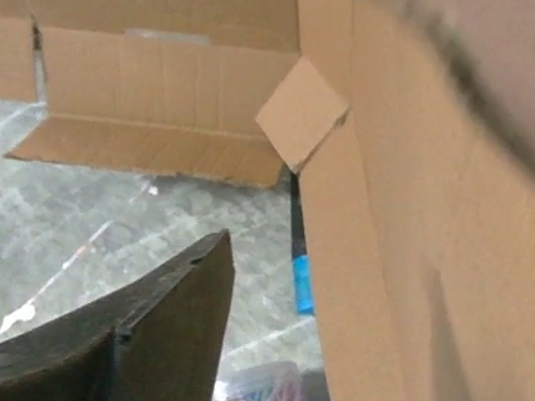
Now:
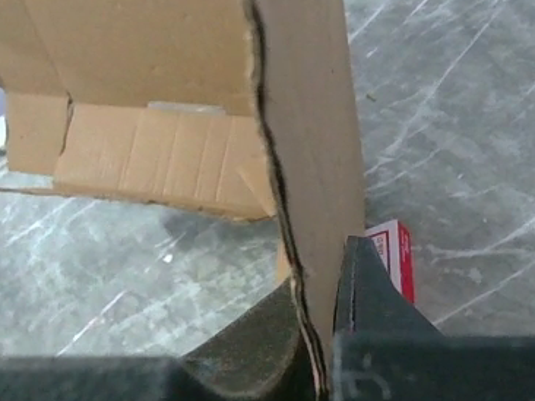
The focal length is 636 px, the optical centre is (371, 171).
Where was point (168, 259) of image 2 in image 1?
[154, 192]
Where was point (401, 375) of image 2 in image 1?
on the gripper
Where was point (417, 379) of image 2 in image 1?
on the gripper
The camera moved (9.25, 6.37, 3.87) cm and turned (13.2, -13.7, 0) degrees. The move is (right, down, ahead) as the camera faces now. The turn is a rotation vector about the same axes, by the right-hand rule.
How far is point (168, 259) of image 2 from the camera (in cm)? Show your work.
In image 1: (154, 192)
Lens distortion: small
Corrected for the turn = (154, 192) rotated by (-13.2, 13.7, 0) degrees = (310, 338)
Disparity in x = 310 - 168 = 142 px
Pixels from centre = 310 - 371 = -61 px
Depth = (focal length × move right - pixels from centre × move ahead) / disparity = (636 × 9.25 - (-61) × 3.87) / 142 = (5883 - (-236.07)) / 142 = 6119.07 / 142 = 43.1 cm
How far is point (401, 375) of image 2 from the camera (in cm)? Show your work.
In image 1: it moves with the camera, so can't triangulate
Estimated depth ≈ 3.3 cm
